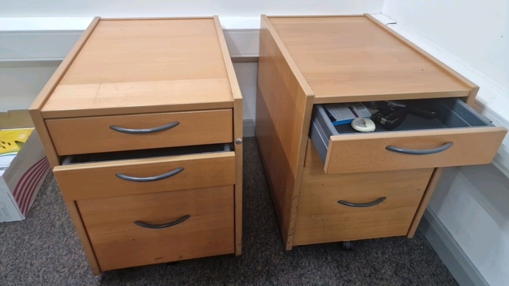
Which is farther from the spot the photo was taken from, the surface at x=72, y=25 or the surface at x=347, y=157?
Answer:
the surface at x=72, y=25
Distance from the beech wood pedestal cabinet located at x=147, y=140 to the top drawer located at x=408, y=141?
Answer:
roughly 603 mm
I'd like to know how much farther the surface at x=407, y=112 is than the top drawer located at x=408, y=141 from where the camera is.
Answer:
roughly 210 mm
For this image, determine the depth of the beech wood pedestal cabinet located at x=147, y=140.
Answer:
roughly 1029 mm
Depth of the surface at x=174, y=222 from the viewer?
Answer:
roughly 1163 mm
